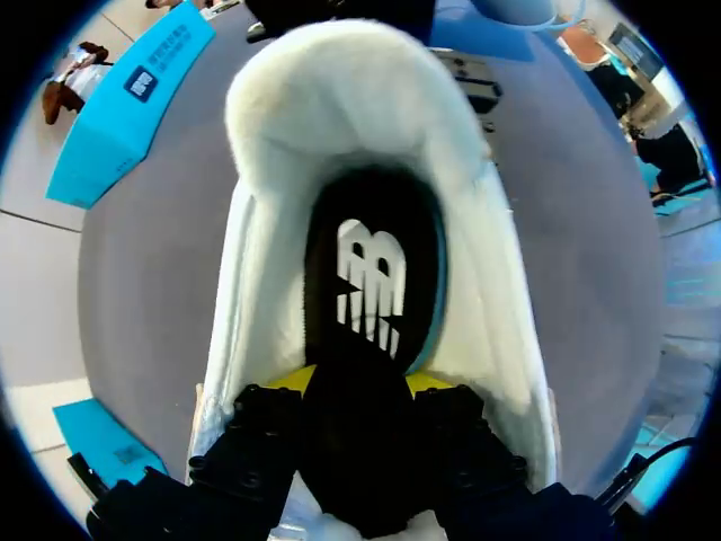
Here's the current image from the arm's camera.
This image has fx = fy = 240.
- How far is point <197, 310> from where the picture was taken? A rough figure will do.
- 6 in
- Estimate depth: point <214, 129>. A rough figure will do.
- 7 in
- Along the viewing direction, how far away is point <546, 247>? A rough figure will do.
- 5 in
